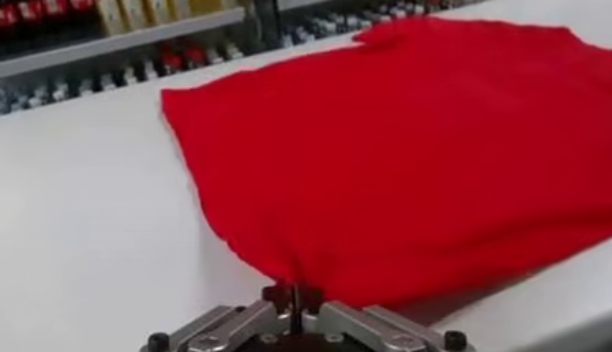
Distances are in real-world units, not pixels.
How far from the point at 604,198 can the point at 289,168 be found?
0.735 feet

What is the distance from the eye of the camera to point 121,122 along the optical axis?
0.541m

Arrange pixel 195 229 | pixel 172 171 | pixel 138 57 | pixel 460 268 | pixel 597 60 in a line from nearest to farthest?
pixel 460 268
pixel 195 229
pixel 172 171
pixel 597 60
pixel 138 57

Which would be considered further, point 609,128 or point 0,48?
point 0,48

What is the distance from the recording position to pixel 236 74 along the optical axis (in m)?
0.608

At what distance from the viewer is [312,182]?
0.363m

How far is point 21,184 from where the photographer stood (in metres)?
0.432

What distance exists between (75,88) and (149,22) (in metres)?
0.345

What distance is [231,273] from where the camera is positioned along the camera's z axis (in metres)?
0.296

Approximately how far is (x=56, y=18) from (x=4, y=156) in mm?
951

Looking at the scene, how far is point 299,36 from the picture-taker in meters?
1.643

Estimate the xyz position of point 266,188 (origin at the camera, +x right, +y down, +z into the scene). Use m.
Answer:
(-0.032, 0.010, 0.360)

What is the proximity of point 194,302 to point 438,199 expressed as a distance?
0.574 feet

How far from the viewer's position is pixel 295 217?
324 mm

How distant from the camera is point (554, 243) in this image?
29.2 centimetres

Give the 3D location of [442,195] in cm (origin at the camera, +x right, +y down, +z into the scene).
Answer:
(9.2, 1.4, 31.5)

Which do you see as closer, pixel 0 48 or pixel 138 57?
pixel 0 48

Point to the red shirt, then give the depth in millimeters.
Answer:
(442,146), 380 millimeters
